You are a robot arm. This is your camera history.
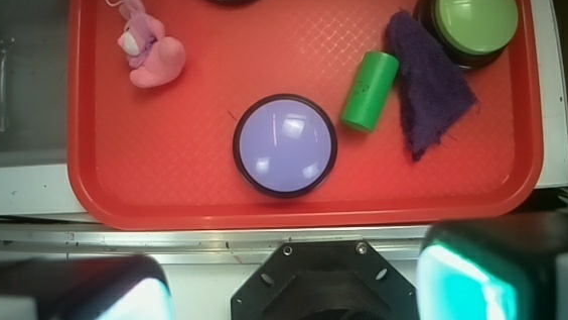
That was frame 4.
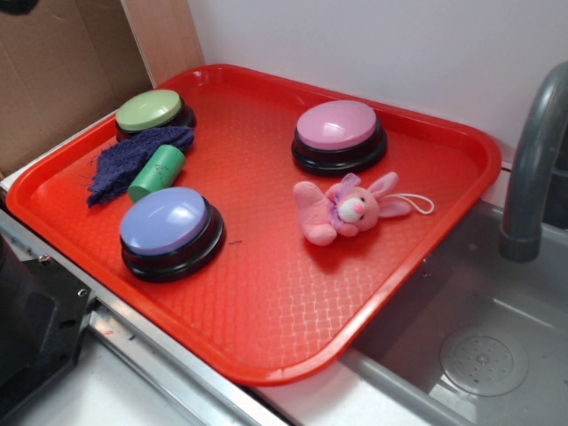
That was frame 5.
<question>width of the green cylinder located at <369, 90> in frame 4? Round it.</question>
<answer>3 cm</answer>
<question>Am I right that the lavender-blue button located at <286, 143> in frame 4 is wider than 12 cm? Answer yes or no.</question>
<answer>no</answer>
